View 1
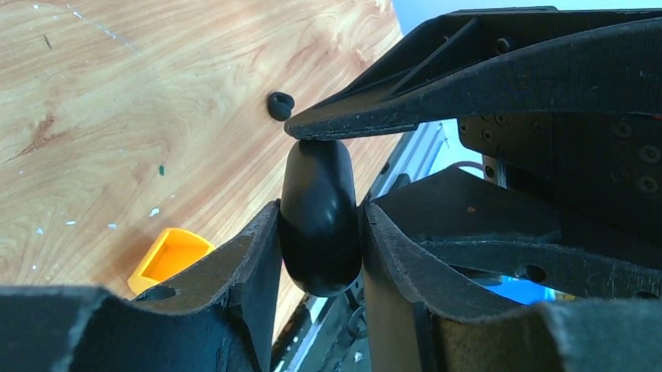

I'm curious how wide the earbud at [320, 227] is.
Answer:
About 0.024 meters.
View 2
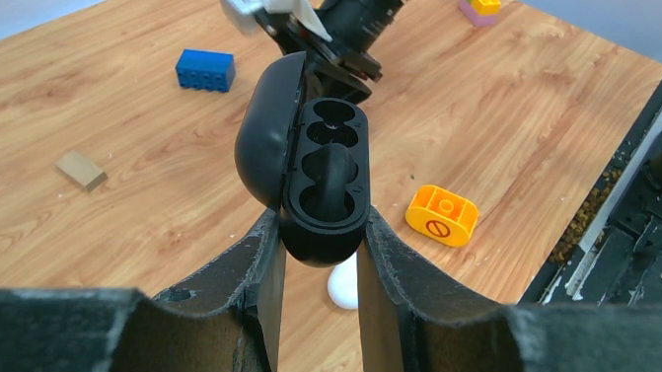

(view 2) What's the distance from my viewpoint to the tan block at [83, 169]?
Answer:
About 0.437 meters.
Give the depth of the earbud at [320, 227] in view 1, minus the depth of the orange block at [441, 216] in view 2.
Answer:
-0.280 meters.
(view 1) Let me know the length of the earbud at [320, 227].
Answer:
About 0.052 meters.
